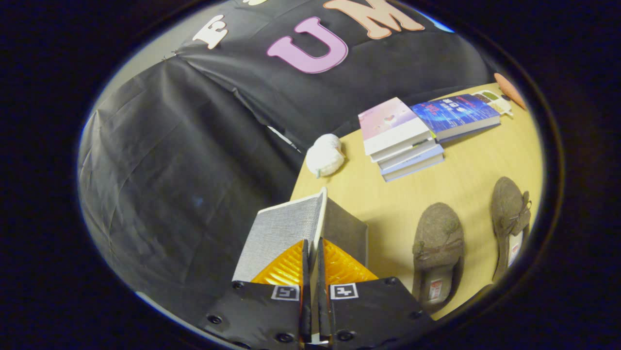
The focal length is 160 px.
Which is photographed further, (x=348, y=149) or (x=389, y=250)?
(x=348, y=149)

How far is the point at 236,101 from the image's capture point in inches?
25.34

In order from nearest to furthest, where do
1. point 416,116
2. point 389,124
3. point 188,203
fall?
1. point 416,116
2. point 389,124
3. point 188,203

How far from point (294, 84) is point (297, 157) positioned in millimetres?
456

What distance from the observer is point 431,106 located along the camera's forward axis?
0.32 metres

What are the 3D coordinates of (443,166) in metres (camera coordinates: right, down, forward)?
(0.301, -0.040, 0.282)

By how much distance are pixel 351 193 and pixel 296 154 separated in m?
0.53

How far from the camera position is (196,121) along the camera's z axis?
1.659ft

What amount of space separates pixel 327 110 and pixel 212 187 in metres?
0.64

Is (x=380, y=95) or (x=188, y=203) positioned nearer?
(x=188, y=203)

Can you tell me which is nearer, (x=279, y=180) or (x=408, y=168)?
(x=408, y=168)

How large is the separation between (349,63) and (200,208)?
0.90 m

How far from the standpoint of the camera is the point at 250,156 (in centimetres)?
69.7

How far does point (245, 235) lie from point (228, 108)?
2.263 ft

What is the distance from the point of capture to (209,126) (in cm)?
55.5

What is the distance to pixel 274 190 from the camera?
29.95 inches

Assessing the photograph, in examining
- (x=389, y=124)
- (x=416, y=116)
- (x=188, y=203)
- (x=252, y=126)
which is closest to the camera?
(x=416, y=116)

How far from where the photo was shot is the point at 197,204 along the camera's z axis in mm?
496

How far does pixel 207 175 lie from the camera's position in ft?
1.77

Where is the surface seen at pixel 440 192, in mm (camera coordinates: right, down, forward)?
(261, 27, 256)

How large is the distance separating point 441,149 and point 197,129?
0.85 m

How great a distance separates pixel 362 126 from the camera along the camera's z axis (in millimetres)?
437

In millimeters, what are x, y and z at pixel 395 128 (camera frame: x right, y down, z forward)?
(195, -148, 331)
